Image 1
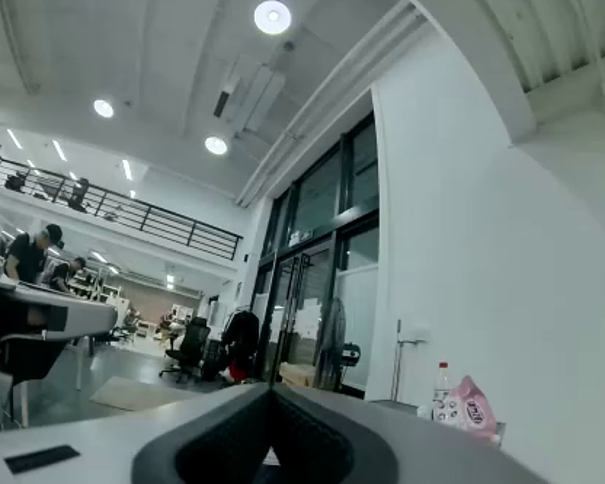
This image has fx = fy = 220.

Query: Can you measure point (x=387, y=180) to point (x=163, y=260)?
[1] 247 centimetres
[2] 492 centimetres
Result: 2
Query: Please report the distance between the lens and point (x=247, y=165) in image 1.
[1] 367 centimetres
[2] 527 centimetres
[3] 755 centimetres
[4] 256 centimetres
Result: 2
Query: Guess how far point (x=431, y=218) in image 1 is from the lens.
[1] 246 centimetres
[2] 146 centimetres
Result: 2
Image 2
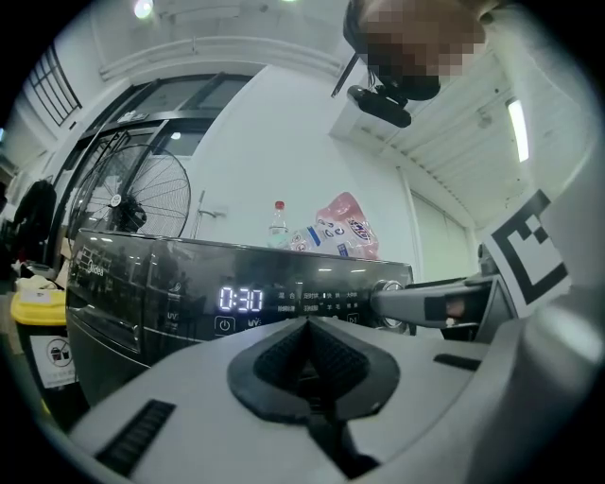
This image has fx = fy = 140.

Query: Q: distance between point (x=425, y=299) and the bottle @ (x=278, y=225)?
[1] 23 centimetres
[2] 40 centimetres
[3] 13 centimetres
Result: 2
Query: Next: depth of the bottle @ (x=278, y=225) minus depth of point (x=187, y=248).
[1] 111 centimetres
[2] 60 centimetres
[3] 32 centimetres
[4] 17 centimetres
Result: 3
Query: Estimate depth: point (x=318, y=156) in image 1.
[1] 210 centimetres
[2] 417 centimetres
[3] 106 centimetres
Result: 2
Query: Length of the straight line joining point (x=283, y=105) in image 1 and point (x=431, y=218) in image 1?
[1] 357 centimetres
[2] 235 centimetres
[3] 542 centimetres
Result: 1
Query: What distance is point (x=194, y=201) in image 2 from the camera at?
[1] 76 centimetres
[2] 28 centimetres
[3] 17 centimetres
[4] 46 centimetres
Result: 1
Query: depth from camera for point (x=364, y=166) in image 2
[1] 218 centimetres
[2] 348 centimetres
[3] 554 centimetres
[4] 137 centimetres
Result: 4
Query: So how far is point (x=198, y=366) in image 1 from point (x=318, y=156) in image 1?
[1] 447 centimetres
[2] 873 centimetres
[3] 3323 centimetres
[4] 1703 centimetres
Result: 1
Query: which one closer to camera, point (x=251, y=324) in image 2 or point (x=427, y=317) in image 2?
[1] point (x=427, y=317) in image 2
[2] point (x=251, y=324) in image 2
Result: 1
